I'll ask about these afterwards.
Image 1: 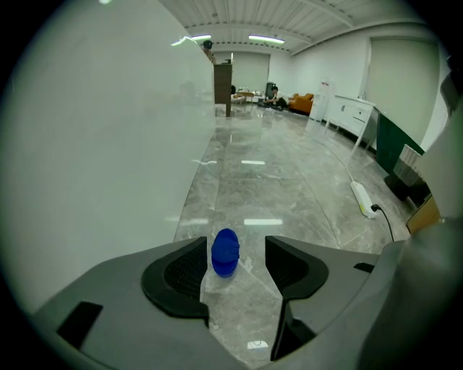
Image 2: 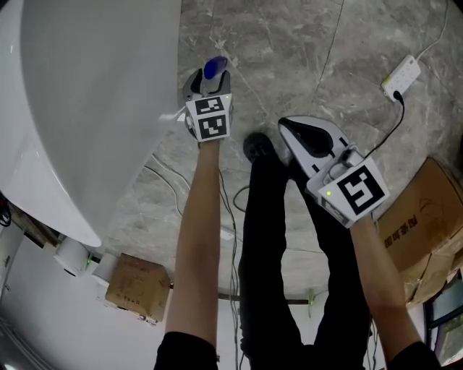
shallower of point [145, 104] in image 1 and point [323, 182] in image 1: point [145, 104] in image 1
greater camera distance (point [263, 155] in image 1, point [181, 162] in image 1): point [263, 155] in image 1
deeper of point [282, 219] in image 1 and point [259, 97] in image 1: point [259, 97] in image 1
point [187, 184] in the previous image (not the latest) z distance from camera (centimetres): 38.3
